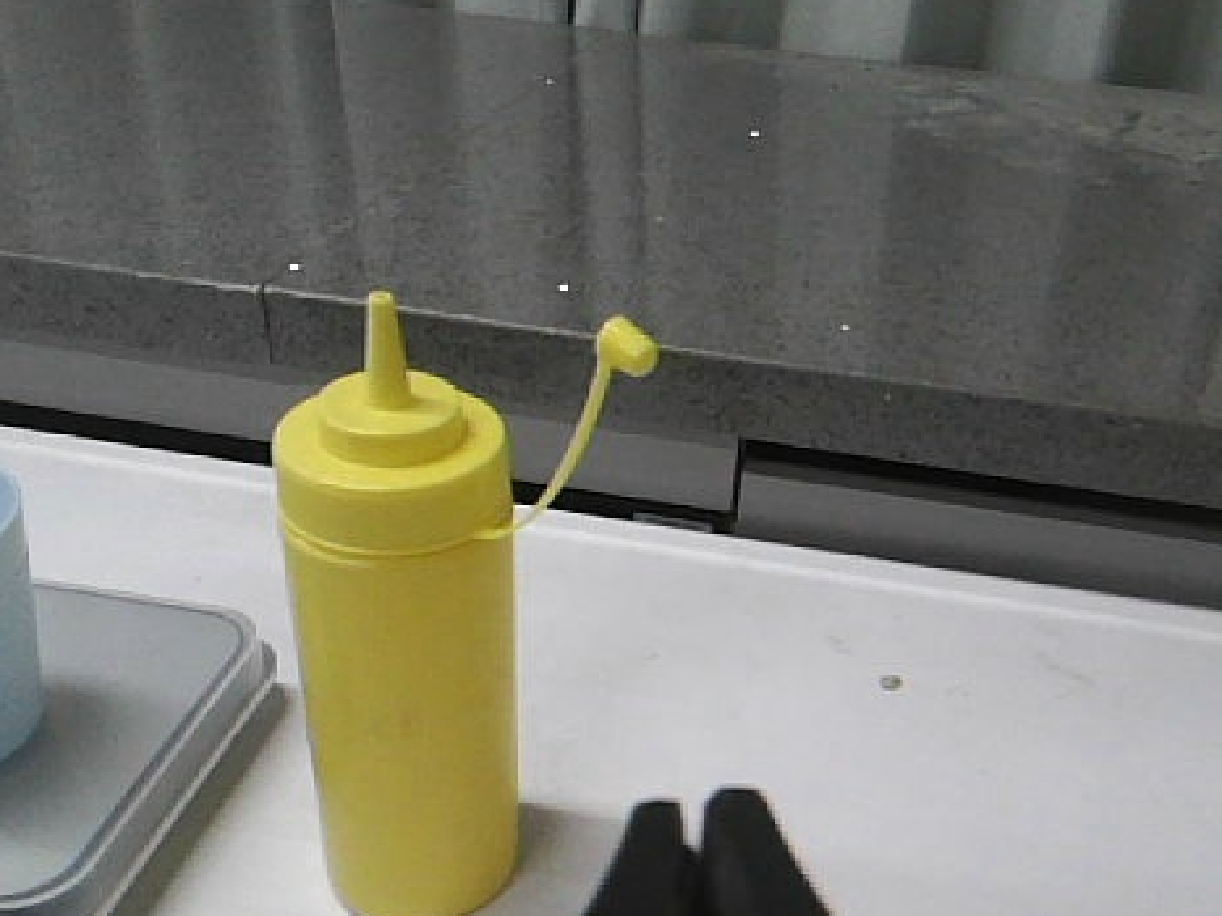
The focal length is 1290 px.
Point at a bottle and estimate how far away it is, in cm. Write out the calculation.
Position in the image: (393, 475)
Opposite edges: (294, 621), (510, 596)
Apparent size = √((510 - 294)² + (621 - 596)²) = 217 px
True size ≈ 5.8 cm
Distance from the camera = focal length · true size / apparent size = 1290 · 5.8 / 217 = 34.5 cm
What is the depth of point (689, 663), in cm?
53.3
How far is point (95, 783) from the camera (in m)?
0.41
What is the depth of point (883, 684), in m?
0.53
